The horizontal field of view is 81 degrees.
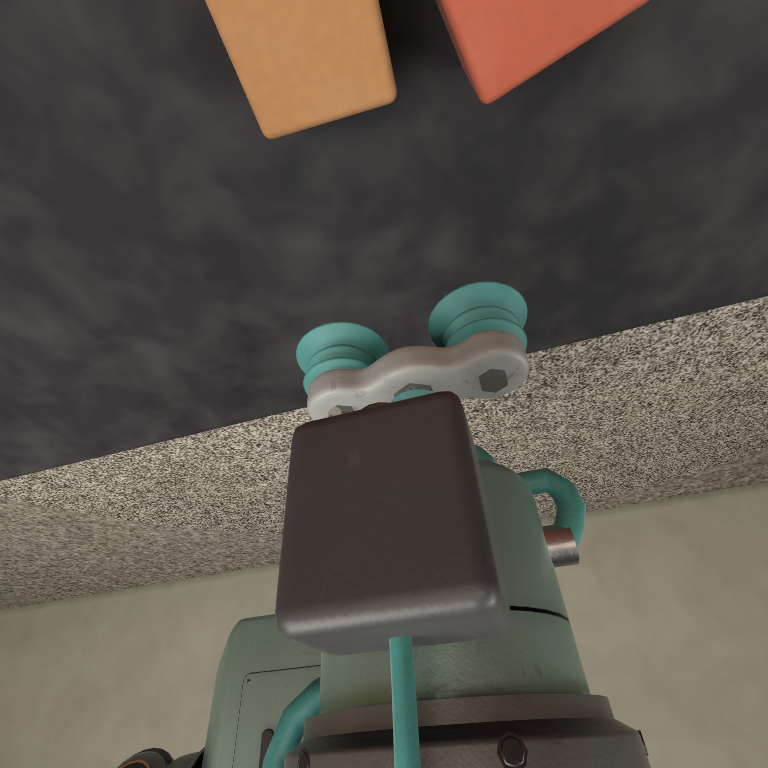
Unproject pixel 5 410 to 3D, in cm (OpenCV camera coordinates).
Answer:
(-34.1, 2.4, 40.1)

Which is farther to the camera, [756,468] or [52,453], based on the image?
[756,468]

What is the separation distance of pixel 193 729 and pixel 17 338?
122.80 inches

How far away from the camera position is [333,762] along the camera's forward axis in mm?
64

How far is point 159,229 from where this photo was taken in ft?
0.902

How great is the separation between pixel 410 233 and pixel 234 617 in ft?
10.570

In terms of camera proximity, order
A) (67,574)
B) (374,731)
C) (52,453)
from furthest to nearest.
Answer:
(67,574)
(52,453)
(374,731)

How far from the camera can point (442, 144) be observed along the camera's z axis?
24.5cm

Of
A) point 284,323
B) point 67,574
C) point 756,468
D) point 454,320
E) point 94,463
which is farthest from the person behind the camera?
point 67,574

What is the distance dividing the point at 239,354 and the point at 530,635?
12.89 inches

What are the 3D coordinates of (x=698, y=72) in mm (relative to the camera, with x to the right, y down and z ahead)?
(159, -157, 225)

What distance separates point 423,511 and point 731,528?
303.1 cm

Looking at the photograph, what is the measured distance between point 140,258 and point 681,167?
1.108 ft

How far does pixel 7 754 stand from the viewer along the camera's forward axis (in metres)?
2.804

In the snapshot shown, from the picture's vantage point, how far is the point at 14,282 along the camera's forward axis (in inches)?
11.76

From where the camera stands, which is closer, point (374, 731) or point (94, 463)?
point (374, 731)

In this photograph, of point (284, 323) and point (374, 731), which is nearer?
point (374, 731)

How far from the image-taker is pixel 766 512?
2.354 metres

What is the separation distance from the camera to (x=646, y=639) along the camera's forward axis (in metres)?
2.187

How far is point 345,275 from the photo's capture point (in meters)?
0.308

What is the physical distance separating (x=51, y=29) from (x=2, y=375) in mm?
280

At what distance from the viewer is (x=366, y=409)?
0.079 metres

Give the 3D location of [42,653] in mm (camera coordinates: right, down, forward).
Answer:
(-2426, 1915, 3163)
